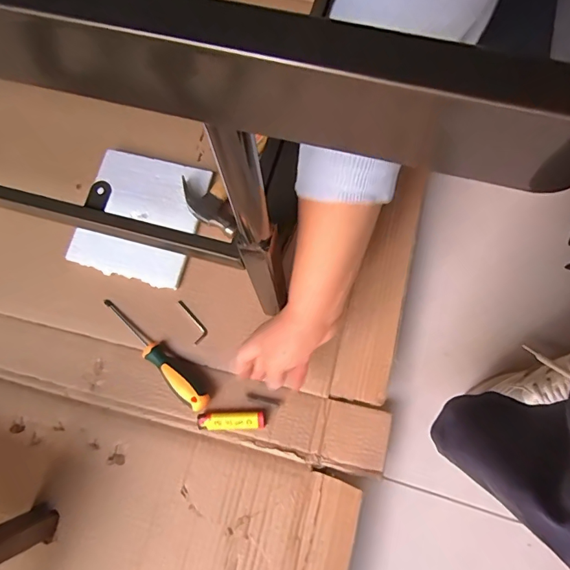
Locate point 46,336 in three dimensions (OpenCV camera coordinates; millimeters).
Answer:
(-315, 68, 577)

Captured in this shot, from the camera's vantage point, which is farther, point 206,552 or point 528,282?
point 528,282

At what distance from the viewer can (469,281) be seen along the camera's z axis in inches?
22.11

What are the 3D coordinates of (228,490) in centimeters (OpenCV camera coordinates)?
(-6.5, 23.7, 50.6)

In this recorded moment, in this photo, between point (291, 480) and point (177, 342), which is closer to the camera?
point (291, 480)

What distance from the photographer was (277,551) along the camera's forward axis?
48.4 cm

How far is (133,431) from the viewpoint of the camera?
53.2cm

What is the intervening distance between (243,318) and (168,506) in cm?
23.5

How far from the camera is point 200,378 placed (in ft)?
1.81

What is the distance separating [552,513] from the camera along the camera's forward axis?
20.0 cm

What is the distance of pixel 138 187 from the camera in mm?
604

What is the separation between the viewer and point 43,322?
22.99 inches

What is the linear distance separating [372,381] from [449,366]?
11.7cm

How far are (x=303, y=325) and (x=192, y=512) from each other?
0.910 feet

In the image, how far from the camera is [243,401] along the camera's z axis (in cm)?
54.2

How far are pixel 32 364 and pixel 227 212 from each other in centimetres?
32.2

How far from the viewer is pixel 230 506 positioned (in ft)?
1.64

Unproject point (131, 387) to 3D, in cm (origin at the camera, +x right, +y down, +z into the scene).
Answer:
(-19.2, 12.8, 54.9)

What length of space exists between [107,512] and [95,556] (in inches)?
1.87

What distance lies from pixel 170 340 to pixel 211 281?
0.303 ft
